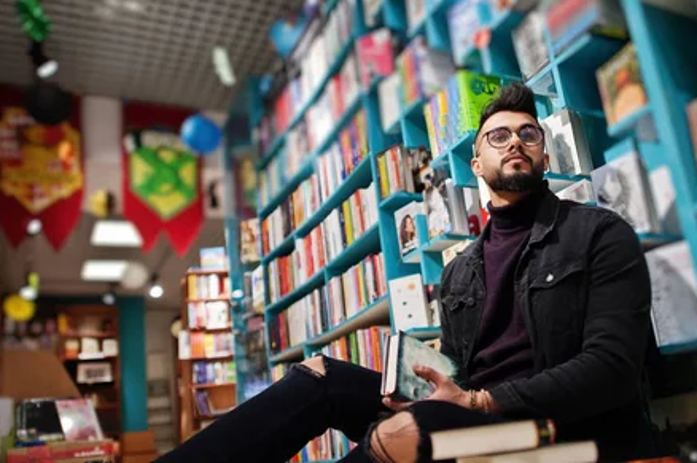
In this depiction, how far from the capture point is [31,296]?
5256mm

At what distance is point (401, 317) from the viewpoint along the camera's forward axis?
236 cm

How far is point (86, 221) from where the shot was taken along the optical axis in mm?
4766

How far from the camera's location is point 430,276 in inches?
87.6

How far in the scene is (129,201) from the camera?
4615mm

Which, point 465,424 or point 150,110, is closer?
point 465,424

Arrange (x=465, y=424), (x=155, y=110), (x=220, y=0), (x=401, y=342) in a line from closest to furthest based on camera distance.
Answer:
(x=465, y=424), (x=401, y=342), (x=220, y=0), (x=155, y=110)

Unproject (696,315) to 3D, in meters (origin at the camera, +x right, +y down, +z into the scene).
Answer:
(0.74, 0.18, 1.27)

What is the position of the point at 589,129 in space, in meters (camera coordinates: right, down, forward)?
(0.59, -0.25, 1.50)

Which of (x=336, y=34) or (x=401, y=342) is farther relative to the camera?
(x=336, y=34)

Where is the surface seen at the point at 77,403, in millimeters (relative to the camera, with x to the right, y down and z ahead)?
(-1313, 838, 3124)

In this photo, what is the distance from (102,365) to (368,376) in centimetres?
242

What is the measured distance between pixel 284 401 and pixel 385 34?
1954 mm

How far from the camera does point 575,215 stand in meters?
1.23

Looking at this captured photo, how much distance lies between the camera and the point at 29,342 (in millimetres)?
4131

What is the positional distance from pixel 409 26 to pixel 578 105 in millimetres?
1309

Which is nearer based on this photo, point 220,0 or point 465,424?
point 465,424

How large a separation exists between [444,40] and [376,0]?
2.29 ft

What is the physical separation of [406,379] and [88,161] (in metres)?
4.16

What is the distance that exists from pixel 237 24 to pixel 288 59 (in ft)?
1.98

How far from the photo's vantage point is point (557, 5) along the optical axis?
1633mm

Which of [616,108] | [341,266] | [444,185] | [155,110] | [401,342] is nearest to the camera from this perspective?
[401,342]

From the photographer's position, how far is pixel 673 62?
1.37 meters
